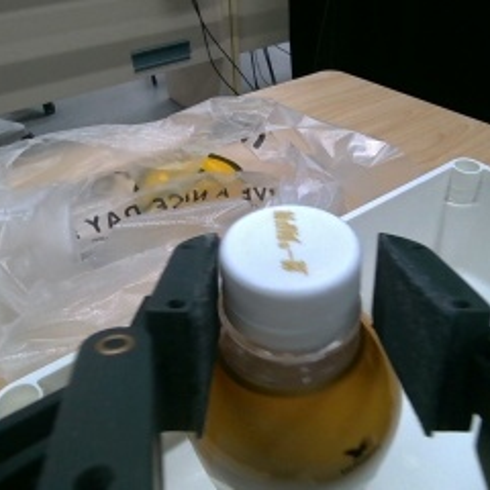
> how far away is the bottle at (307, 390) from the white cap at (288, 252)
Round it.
Just about 3 cm.
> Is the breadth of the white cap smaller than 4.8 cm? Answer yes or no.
Yes.
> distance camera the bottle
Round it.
I'd estimate 8 cm.
